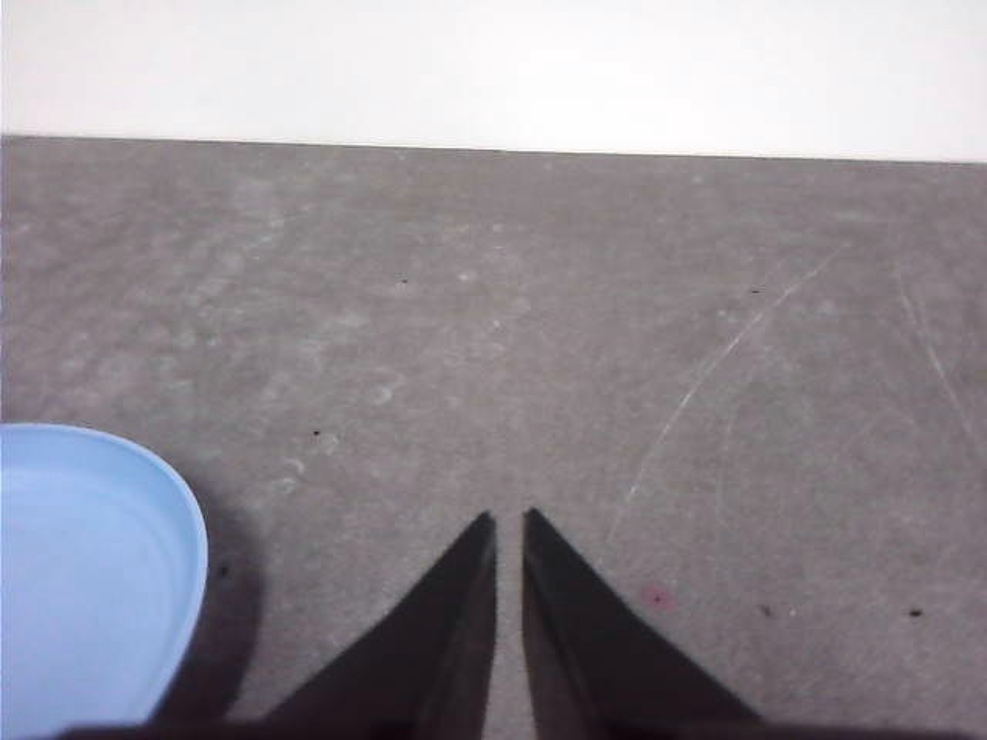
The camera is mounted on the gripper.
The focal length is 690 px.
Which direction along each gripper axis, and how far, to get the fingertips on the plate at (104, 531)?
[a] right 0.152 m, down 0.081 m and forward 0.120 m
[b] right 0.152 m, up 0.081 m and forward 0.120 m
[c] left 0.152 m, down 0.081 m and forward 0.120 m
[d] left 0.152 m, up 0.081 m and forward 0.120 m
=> [c] left 0.152 m, down 0.081 m and forward 0.120 m
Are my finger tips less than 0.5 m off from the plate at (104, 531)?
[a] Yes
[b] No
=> [a] Yes
